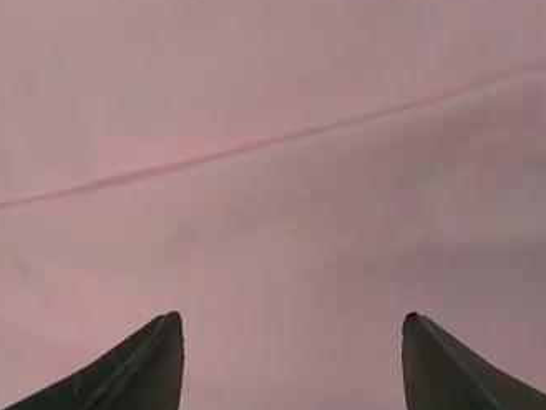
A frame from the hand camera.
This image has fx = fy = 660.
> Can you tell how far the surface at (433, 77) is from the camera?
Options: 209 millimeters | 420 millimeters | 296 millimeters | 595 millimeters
209 millimeters
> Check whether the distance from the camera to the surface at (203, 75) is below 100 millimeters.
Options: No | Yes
No
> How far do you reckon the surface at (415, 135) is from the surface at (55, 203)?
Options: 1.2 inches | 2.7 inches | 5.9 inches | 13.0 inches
5.9 inches
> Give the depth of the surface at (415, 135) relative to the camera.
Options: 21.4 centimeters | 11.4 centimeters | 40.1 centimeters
21.4 centimeters
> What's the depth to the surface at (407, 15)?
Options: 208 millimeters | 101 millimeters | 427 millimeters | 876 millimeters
208 millimeters
